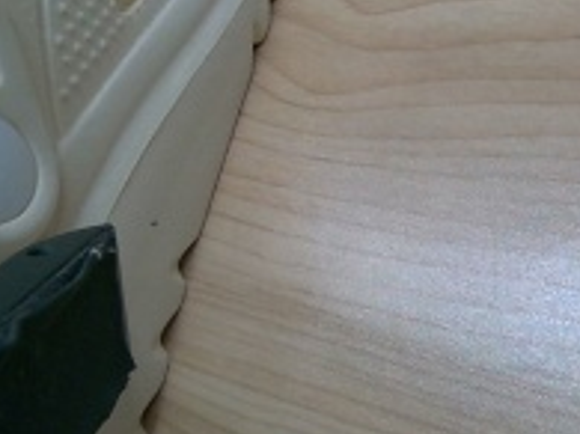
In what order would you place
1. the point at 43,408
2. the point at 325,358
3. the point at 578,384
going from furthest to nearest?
the point at 325,358 > the point at 578,384 > the point at 43,408

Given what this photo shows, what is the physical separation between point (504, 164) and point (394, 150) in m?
0.02

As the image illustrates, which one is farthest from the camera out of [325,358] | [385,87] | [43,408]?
[385,87]

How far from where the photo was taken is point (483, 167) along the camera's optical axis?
12.8cm

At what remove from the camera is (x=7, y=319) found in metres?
0.07

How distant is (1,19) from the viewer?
4.01 inches

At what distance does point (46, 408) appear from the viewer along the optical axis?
0.07m

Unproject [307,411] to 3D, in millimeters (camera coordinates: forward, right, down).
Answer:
(121, 4, 36)

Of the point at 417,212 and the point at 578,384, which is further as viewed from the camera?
the point at 417,212

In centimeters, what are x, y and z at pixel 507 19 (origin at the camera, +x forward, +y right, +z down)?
(14.2, 5.0, -4.5)

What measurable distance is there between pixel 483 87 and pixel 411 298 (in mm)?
50

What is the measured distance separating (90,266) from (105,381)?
14 mm

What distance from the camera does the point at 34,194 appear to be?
0.341ft

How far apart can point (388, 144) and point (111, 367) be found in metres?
0.08

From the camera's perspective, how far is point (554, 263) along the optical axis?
114 mm

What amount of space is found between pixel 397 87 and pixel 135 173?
60 mm

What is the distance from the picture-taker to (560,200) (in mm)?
119

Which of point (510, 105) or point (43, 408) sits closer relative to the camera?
point (43, 408)

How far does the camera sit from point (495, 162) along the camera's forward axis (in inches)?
5.02

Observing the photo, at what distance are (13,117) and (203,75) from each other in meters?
0.05

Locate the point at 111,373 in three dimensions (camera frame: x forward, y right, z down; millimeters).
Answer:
(84, -22, 19)

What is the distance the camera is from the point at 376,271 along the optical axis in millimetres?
128

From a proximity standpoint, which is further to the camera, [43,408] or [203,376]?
[203,376]
